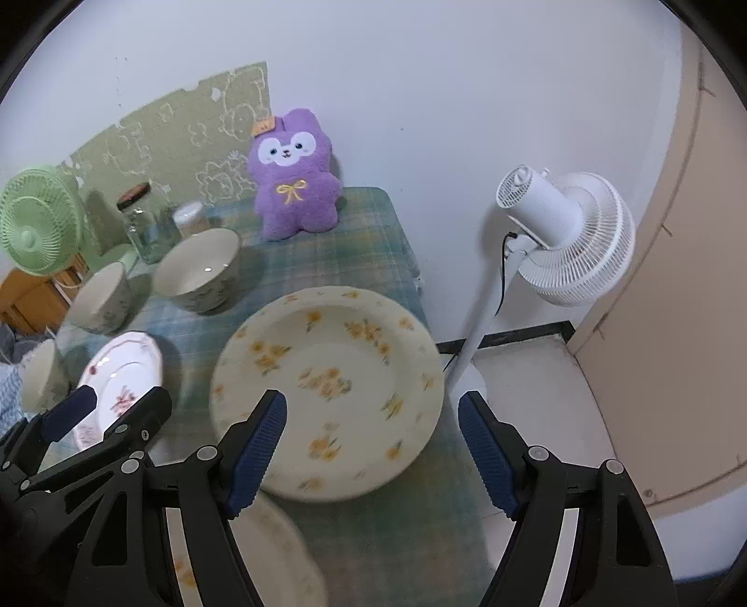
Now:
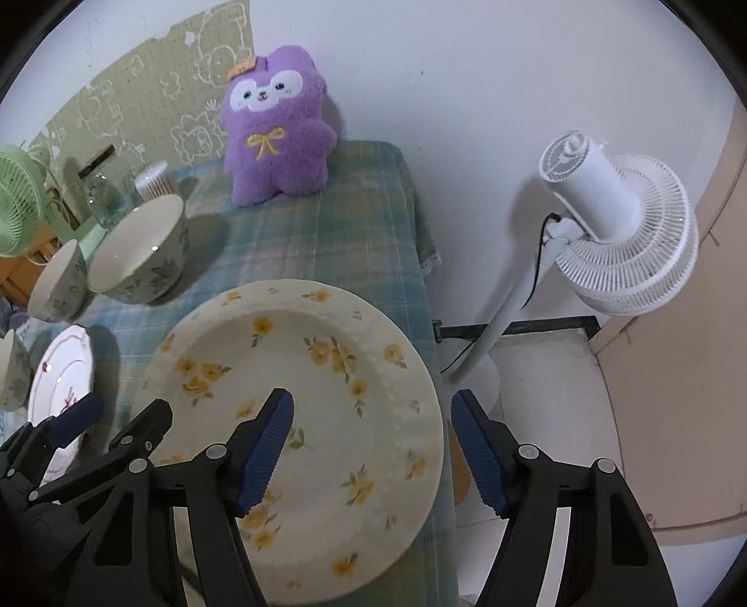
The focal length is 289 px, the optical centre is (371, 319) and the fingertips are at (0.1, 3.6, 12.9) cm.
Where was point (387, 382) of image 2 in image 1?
[402, 340]
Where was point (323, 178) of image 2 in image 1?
[334, 218]
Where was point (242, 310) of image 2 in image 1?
[299, 307]
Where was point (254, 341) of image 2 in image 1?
[308, 328]
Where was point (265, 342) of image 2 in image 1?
[316, 328]
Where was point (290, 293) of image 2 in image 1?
[332, 294]
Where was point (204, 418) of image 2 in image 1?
[271, 383]
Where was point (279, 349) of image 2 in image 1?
[326, 332]
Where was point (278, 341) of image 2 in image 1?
[325, 326]
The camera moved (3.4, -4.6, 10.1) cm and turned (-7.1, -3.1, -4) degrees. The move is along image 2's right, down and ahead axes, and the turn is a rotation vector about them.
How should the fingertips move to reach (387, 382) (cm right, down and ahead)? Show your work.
Match in image 1: (402, 340)
Lens distortion: small
Corrected for the turn = (402, 340) rotated by (7.1, 3.1, 4) degrees = (418, 307)
Shift in y = 307 - 382 = -75 px
Pixels from centre = 307 - 319 = -12 px
Depth = (focal length * move down - pixels from centre * move ahead) / shift = (289 * (-4.6) - (-12) * 10.1) / (-75) = (-1329.4 - (-121.2)) / (-75) = -1208.2 / (-75) = 16.1 cm
Right of the camera = (x - centre x) * depth / focal length = (387 - 371) * 16.1 / 289 = 0.9 cm
Down from the camera = (y - centre y) * depth / focal length = (382 - 319) * 16.1 / 289 = 3.5 cm
From the fingertips = (right, down, depth) - fingertips = (0.9, 3.5, 16.1) - (0.1, 3.6, 12.9) = (0.8, -0.1, 3.2) cm
Would the fingertips close on that exact spot? no
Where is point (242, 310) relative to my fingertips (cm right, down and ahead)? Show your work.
Match in image 1: (299, 307)
Lens distortion: too large to triangulate
Depth by eye ~ 18.5 cm
Right of the camera ~ -8.9 cm
Down from the camera ~ -0.6 cm
From the fingertips = (right, down, depth) - fingertips = (-8.9, -0.6, 18.5) - (0.1, 3.6, 12.9) = (-9.0, -4.2, 5.6) cm
Would the fingertips close on that exact spot? no
